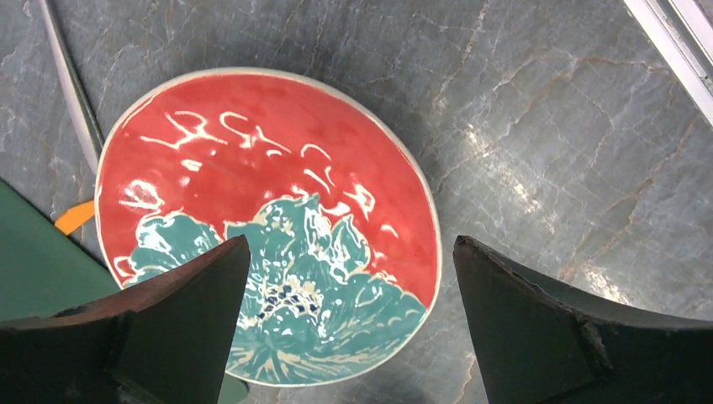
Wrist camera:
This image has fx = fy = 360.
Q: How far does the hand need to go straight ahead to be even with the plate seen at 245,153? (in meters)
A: 0.074 m
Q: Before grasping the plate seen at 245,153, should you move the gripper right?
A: No
